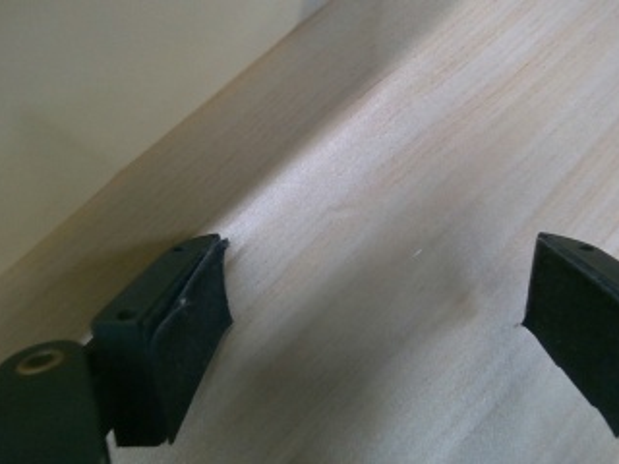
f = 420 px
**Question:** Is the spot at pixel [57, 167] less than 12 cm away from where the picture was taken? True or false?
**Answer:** True.

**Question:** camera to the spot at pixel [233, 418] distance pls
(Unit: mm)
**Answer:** 102 mm.

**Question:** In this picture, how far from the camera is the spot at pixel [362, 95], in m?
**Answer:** 0.114 m.

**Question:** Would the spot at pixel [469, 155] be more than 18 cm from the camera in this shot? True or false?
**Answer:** False.

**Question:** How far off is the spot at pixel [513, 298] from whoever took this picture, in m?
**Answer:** 0.112 m.

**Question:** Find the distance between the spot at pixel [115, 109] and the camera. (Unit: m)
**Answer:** 0.081 m.

